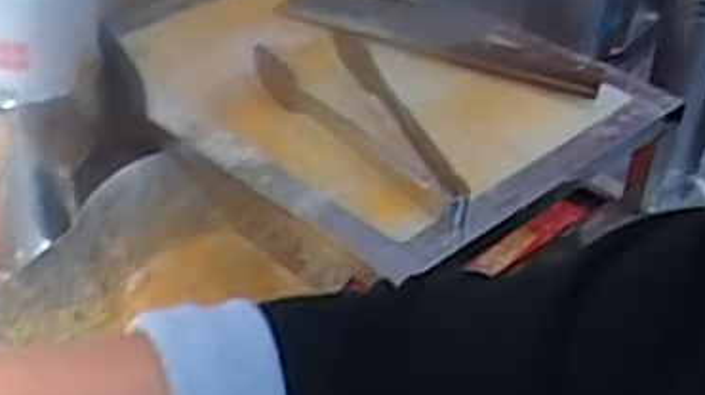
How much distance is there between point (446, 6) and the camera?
3.178ft

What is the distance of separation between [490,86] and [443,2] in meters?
0.133

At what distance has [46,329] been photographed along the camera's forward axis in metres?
0.724

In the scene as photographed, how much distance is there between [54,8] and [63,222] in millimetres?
200

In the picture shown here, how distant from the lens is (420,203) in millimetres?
757

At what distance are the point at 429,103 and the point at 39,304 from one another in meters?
0.332

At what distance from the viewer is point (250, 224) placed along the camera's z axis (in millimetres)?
881

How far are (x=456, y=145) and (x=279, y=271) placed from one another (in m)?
0.181

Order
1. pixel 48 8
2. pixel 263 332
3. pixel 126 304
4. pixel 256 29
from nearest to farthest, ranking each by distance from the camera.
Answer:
pixel 263 332 → pixel 48 8 → pixel 126 304 → pixel 256 29

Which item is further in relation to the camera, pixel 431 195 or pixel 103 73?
pixel 103 73

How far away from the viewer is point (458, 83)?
88.2cm

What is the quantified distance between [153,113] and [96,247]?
0.430 feet

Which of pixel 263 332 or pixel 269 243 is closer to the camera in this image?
pixel 263 332

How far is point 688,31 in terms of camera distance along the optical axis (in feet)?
3.013

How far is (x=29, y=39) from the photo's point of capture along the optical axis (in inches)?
29.21

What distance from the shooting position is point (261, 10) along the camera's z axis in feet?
3.136

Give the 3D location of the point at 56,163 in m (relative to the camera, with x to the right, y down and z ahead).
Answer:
(-0.227, -0.026, 0.834)

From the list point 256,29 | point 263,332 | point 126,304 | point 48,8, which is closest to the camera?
point 263,332

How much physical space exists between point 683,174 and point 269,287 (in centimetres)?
38.7

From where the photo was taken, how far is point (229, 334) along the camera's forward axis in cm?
38.4

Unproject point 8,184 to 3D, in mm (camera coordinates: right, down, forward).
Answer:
(-264, -10, 837)

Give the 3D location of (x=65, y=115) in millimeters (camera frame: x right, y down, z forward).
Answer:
(-216, -62, 819)

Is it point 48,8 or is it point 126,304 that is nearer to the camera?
point 48,8
